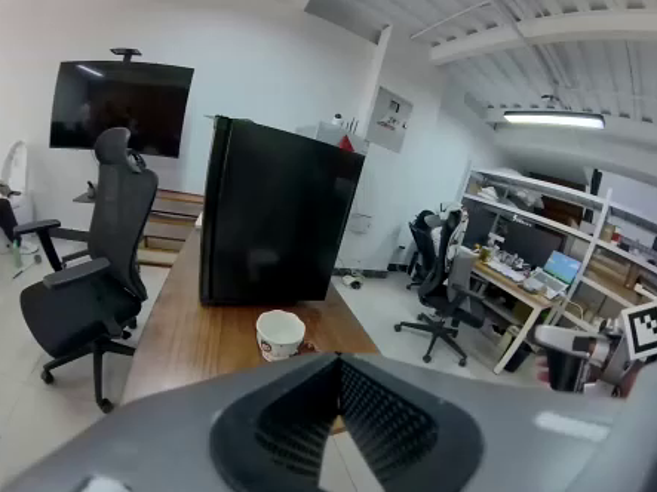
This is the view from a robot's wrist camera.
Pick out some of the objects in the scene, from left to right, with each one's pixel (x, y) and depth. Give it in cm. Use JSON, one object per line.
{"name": "wooden desk", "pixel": [184, 341], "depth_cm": 42.7}
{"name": "white paper cup", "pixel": [279, 332], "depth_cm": 49.5}
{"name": "black office chair", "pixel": [424, 261], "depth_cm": 258.6}
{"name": "black office chair", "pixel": [450, 295], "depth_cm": 152.4}
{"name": "wooden desk", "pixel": [479, 271], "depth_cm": 186.0}

